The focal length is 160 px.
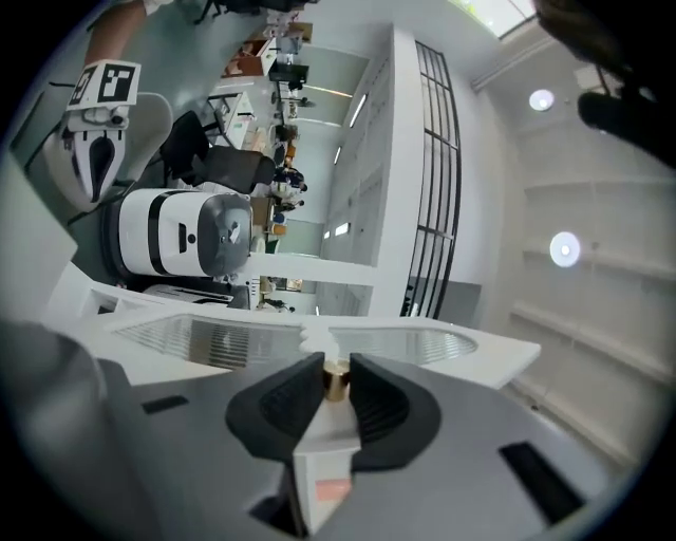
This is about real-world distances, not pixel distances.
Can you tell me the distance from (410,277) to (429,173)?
1540 mm

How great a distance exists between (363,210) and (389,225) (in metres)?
1.50

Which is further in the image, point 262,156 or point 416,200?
point 416,200

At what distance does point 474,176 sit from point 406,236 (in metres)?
2.09

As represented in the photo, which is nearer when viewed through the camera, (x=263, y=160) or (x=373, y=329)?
(x=373, y=329)

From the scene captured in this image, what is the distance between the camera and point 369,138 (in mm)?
2717

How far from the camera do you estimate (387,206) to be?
1.67m

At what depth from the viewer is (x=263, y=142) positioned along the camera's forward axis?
296.2 centimetres

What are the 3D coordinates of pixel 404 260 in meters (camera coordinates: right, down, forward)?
(0.780, -0.140, 1.831)

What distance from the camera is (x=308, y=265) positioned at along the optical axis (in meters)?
1.67

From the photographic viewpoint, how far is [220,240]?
0.76 metres

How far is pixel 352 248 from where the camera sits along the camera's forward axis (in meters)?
3.39

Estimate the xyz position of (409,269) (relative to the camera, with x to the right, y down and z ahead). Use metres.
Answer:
(0.866, -0.027, 1.871)

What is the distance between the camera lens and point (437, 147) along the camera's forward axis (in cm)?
186.1

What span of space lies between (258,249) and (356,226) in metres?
3.62

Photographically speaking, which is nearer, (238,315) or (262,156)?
(238,315)

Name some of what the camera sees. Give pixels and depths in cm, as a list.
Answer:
- knob [335,383]: 10.0 cm

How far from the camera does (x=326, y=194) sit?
6.10m
